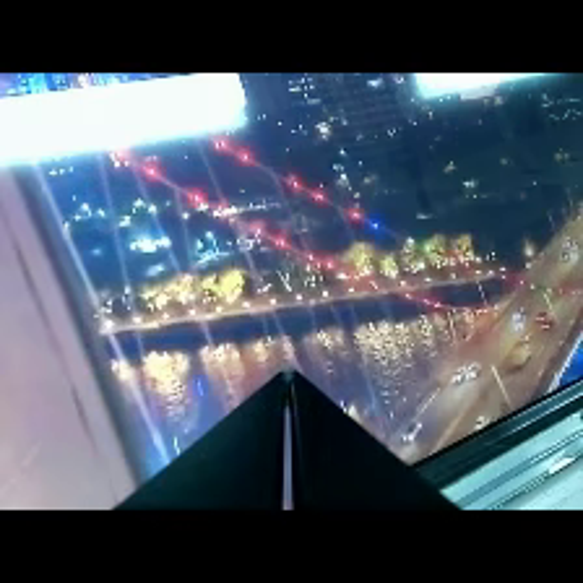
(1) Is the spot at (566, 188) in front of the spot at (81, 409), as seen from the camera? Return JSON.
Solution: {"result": false}
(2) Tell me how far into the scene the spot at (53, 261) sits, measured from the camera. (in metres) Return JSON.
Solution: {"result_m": 0.364}
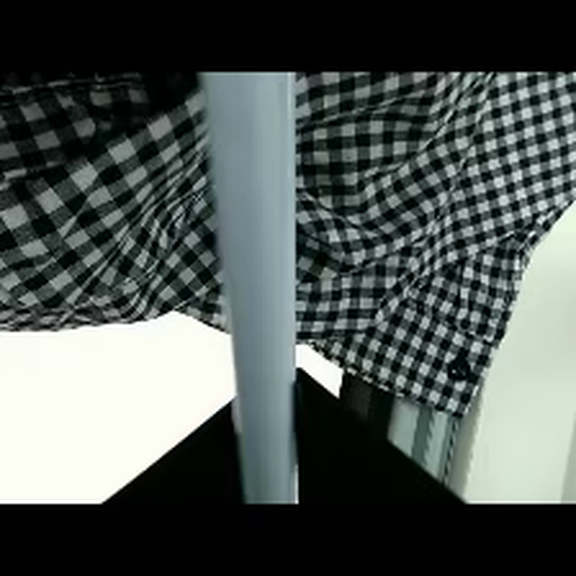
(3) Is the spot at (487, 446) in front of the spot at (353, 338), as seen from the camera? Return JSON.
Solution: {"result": false}
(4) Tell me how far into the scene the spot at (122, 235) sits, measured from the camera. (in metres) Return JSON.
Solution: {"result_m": 0.181}
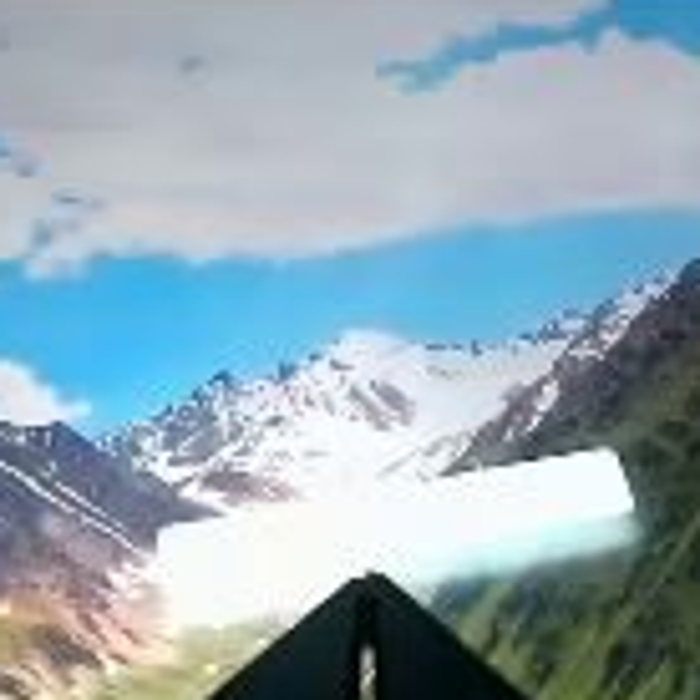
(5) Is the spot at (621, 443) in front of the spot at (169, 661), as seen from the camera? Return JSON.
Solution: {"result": false}
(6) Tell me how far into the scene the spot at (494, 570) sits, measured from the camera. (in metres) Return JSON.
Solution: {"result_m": 0.612}
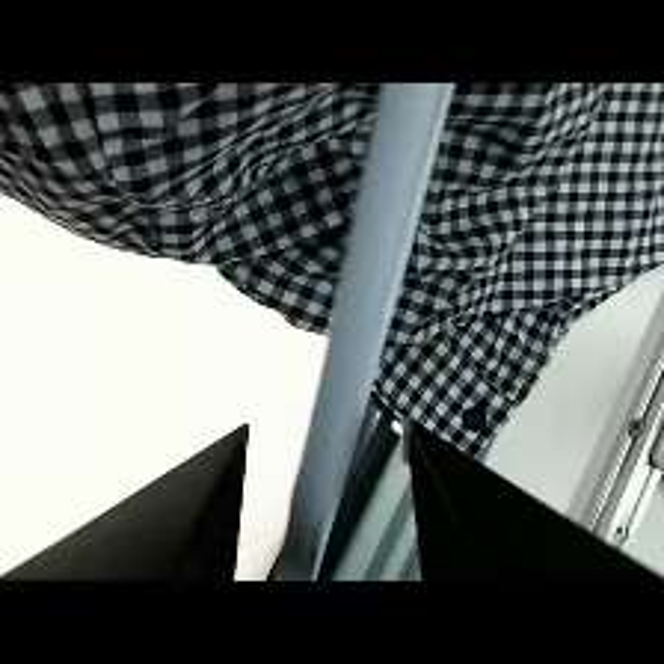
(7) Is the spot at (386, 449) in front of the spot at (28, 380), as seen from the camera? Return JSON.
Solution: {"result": false}
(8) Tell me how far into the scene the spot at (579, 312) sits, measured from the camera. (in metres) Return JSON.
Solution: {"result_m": 0.339}
